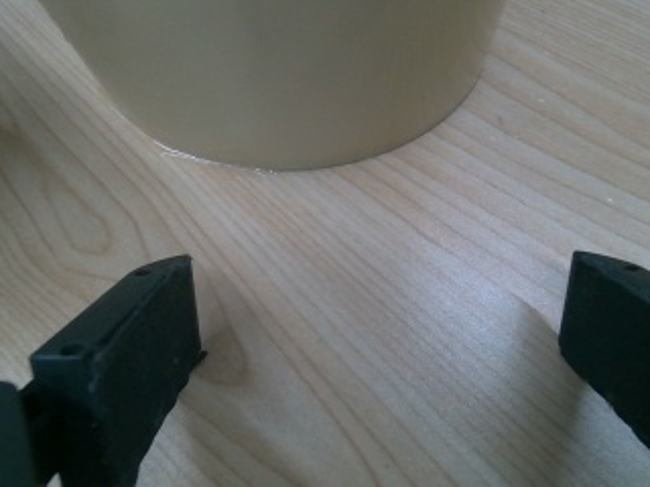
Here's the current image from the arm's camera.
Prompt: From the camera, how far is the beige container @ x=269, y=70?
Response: approximately 94 millimeters

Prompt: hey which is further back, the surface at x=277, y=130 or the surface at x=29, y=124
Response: the surface at x=29, y=124

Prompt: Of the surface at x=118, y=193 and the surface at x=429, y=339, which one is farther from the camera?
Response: the surface at x=118, y=193

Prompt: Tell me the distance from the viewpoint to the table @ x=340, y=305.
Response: approximately 105 millimeters

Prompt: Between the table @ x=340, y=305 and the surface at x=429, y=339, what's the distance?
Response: approximately 22 millimeters

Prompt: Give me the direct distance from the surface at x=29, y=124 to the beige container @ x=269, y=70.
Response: approximately 88 millimeters

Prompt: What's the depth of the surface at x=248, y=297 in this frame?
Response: approximately 106 millimeters

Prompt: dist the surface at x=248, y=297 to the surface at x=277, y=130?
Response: approximately 41 millimeters

